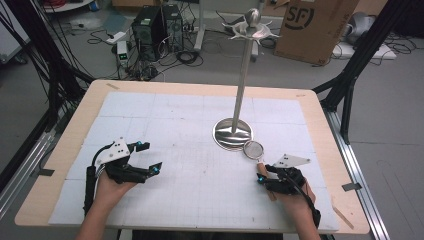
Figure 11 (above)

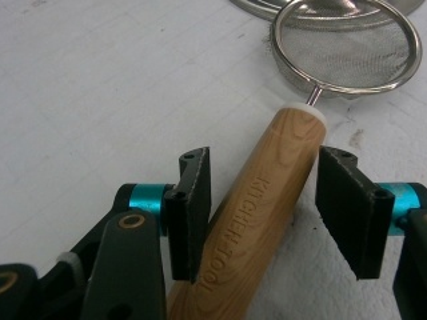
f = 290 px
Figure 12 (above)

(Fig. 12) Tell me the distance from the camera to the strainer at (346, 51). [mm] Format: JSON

{"result_mm": 148}

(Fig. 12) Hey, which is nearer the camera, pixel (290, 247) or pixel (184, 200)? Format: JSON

{"result": "pixel (184, 200)"}

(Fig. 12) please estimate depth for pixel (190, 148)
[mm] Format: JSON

{"result_mm": 125}

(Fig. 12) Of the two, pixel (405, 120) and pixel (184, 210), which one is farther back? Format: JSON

{"result": "pixel (405, 120)"}

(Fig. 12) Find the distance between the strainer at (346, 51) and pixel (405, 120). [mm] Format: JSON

{"result_mm": 49}

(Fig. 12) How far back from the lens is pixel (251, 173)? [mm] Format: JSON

{"result_mm": 98}

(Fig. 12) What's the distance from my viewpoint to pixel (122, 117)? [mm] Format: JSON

{"result_mm": 136}

